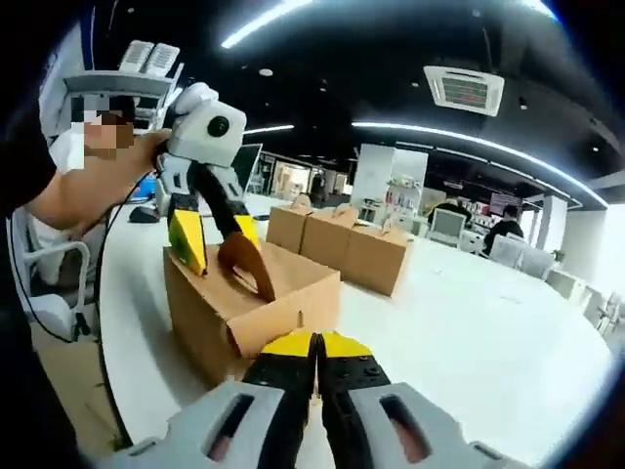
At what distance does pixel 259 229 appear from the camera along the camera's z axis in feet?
1.77

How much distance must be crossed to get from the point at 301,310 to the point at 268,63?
3572 millimetres

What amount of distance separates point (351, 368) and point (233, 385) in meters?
0.05

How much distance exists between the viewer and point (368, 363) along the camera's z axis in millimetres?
75

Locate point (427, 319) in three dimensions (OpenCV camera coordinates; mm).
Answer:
(196, 146, 304)

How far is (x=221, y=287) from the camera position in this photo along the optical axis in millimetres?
105

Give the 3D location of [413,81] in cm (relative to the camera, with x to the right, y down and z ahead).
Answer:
(123.6, -196.4, 183.5)

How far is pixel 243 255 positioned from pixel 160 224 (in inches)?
13.68

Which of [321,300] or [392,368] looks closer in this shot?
[321,300]

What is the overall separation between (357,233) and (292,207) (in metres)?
0.17

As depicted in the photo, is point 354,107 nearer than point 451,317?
No

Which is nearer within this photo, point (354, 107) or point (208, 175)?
point (208, 175)

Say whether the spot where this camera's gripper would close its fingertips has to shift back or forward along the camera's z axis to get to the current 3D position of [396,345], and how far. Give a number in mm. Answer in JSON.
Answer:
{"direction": "forward", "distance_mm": 89}

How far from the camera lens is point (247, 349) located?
8.8 centimetres

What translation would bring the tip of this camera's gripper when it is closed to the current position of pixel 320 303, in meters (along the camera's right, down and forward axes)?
(-0.008, -0.009, 0.011)

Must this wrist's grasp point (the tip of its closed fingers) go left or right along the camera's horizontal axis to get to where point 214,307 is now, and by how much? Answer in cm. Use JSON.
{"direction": "left", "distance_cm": 6.0}

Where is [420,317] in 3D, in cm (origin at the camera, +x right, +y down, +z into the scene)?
(18.3, 14.1, 30.8)

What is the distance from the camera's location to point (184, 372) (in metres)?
0.10

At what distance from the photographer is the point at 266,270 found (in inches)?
4.56

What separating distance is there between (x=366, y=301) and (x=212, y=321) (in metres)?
0.28

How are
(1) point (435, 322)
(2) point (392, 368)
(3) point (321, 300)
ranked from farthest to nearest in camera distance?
(1) point (435, 322) → (2) point (392, 368) → (3) point (321, 300)

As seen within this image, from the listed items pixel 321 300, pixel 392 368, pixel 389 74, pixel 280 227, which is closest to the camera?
pixel 321 300

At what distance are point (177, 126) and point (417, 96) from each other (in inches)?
121.15

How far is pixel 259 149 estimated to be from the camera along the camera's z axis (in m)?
0.66

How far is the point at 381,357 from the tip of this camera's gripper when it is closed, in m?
0.12

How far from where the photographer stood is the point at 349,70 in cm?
212.0

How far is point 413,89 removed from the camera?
1.99 m
